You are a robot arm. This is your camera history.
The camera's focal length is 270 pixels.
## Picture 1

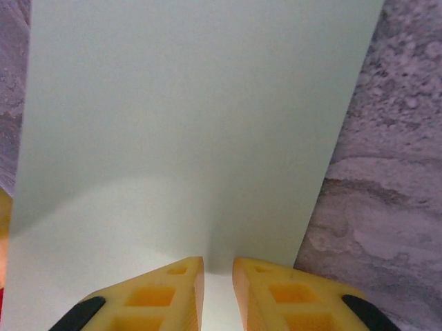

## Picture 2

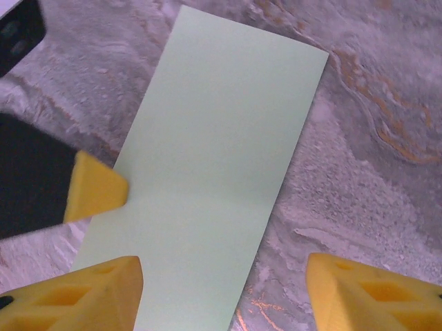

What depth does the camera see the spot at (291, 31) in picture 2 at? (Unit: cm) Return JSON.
{"value_cm": 17.7}
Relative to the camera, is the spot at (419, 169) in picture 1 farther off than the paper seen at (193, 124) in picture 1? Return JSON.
{"value": false}
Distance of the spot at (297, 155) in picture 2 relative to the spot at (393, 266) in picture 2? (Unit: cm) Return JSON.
{"value_cm": 8.0}
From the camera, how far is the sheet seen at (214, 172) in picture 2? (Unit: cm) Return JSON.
{"value_cm": 18.4}
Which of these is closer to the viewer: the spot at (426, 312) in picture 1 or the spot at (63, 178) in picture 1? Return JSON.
{"value": "spot at (426, 312) in picture 1"}
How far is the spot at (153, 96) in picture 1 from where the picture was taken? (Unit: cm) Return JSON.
{"value_cm": 7.9}
